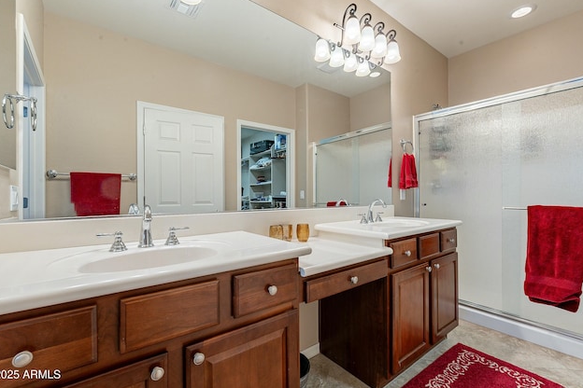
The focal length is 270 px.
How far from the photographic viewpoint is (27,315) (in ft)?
1.78

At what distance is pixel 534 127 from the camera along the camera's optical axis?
6.59ft

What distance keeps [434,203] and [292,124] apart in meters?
1.65

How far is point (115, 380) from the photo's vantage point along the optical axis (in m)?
0.63

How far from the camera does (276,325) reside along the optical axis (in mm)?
906

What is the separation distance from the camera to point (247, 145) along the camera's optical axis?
1492 millimetres

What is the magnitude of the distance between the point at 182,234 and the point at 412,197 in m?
2.11

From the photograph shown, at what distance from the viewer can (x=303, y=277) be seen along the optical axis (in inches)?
42.4

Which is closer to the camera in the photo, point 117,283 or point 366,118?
point 117,283

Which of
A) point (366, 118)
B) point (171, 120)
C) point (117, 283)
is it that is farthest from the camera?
point (366, 118)

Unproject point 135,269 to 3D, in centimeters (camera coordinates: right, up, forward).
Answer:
(-55, -27, 97)

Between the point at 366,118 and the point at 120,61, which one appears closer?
the point at 120,61

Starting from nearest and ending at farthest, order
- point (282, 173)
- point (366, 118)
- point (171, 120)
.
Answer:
point (171, 120) < point (282, 173) < point (366, 118)

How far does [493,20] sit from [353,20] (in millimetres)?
1414

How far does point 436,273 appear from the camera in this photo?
1.73 m

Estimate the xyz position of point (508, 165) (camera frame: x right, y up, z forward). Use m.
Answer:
(1.71, 0.23, 2.13)

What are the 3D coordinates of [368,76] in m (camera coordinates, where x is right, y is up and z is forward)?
(0.61, 0.94, 2.15)

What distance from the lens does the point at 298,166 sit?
173cm

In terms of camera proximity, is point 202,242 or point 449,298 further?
point 449,298

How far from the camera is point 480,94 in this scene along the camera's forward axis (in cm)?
278

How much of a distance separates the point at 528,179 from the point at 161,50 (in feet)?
8.43

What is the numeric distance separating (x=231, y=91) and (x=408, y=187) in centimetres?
165

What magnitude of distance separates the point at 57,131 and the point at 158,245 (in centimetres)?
56
